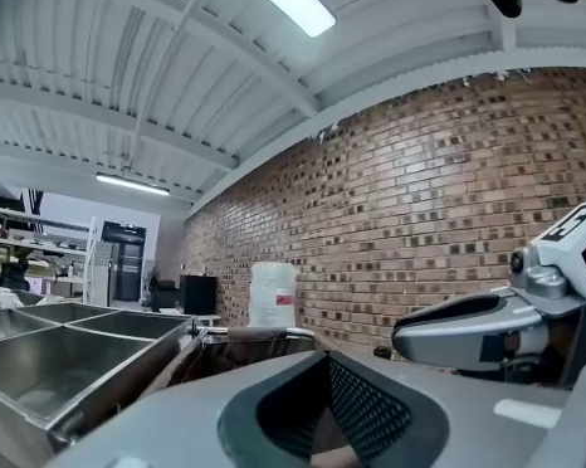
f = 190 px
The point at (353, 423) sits 61 mm from the camera.
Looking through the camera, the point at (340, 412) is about 71 mm away.
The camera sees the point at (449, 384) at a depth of 43 mm.
